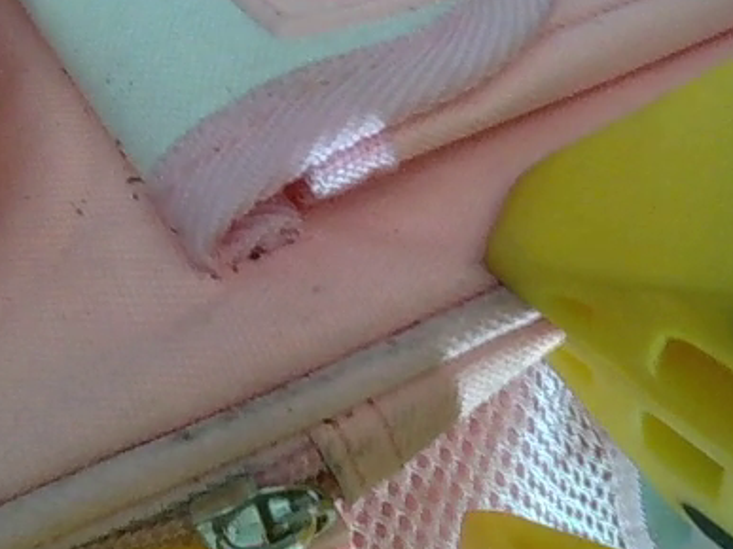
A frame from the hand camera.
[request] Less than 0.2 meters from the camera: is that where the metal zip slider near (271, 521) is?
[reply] Yes
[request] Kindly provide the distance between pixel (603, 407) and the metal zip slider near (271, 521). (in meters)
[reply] 0.041 meters
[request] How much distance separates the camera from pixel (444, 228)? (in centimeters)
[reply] 9.5 centimeters
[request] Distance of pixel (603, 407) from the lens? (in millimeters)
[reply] 90 millimeters
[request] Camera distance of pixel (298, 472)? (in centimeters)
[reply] 8.4 centimeters
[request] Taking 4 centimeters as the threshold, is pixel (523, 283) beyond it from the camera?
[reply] Yes
